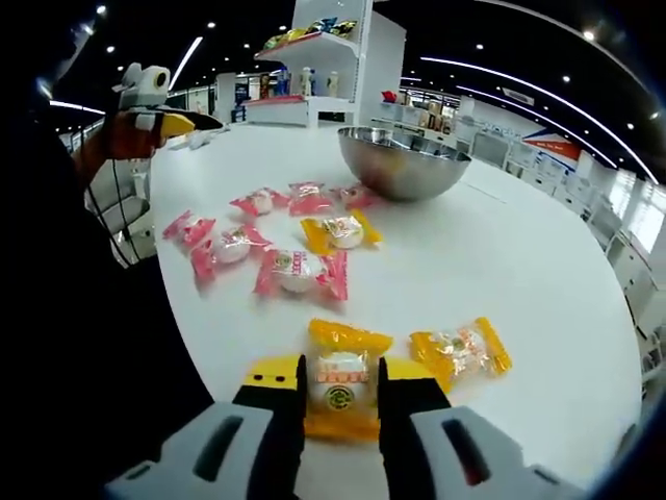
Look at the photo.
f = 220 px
Prompt: Need depth of pixel 453,369 from the camera. Report lengths in millimetres. Answer in a sentence.
Response: Pixel 453,369 sits about 103 mm away.

Prompt: How far from the camera would you say pixel 347,269 is (millimetres)? Answer in a sentence.
Response: It's about 189 mm away.

Prompt: Determine the additional camera distance of pixel 460,155 over the yellow-wrapped marshmallow located at 342,388. Report lengths in millimetres. Answer in a sentence.
Response: My estimate is 194 mm.

Prompt: Which sits closer to the camera, the bowl located at 404,164 or pixel 439,86, in this frame? Tell me briefly.
Response: the bowl located at 404,164

Prompt: What's the range from the camera to pixel 469,195 (millimetres)? Tell me briefly.
Response: About 391 mm from the camera.

Prompt: Find the real distance, not the image one, between pixel 347,269 and the yellow-wrapped marshmallow located at 342,388. Report lengths in millimetres. Tell me briefly.
Response: approx 110 mm

